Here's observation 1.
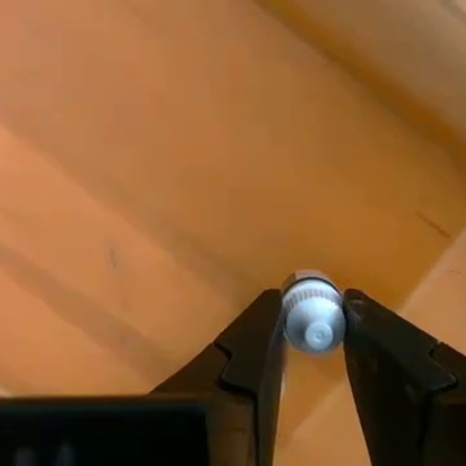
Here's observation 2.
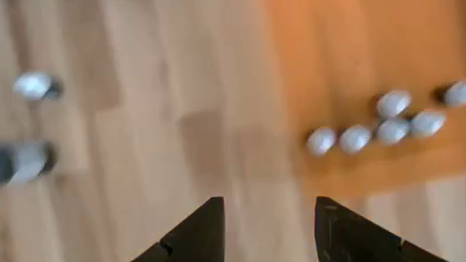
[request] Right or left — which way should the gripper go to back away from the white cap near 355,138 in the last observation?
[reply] Left.
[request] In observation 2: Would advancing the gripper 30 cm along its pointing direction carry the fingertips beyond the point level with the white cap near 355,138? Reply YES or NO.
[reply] YES.
